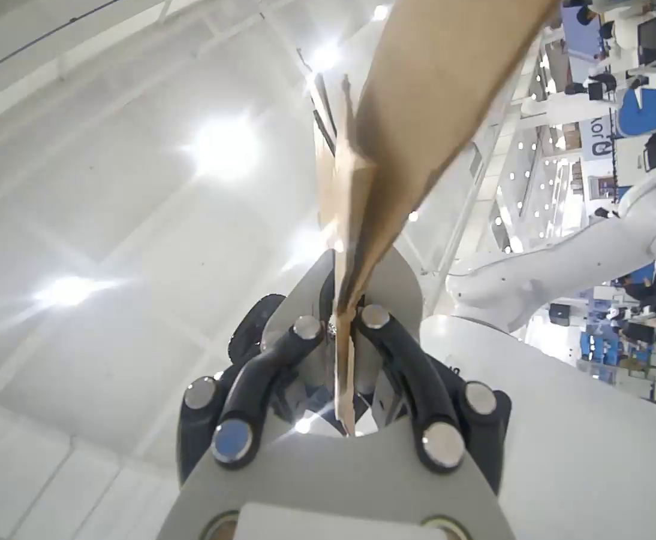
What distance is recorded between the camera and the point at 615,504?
235mm

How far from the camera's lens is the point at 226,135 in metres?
3.24

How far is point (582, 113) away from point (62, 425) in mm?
8355

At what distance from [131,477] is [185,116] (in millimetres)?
4459

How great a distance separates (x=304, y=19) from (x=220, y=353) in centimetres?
446.4

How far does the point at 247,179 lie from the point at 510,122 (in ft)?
16.87

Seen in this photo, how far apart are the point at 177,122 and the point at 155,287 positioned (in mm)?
1858

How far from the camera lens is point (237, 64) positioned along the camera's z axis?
3166 millimetres

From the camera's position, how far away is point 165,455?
141.48 inches

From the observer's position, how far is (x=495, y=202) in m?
4.89

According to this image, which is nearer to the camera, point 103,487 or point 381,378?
point 381,378

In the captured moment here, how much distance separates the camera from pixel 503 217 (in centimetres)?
500.5

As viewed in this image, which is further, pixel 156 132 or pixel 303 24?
pixel 303 24

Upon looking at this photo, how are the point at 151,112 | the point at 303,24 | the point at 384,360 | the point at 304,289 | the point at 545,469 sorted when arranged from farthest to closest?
the point at 303,24, the point at 151,112, the point at 545,469, the point at 304,289, the point at 384,360

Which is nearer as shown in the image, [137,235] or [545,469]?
[545,469]

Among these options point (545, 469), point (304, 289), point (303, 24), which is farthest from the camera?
point (303, 24)

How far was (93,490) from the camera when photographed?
10.343ft

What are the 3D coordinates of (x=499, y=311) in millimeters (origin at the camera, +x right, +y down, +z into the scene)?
(279, 65, 455)

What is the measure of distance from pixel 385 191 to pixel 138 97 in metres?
3.84

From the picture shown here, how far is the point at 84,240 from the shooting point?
110.94 inches

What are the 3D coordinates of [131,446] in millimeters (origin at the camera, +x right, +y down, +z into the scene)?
(-2320, 2100, 3414)

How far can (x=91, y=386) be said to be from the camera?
10.232 feet

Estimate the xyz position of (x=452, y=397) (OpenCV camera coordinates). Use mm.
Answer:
(33, 33, 76)
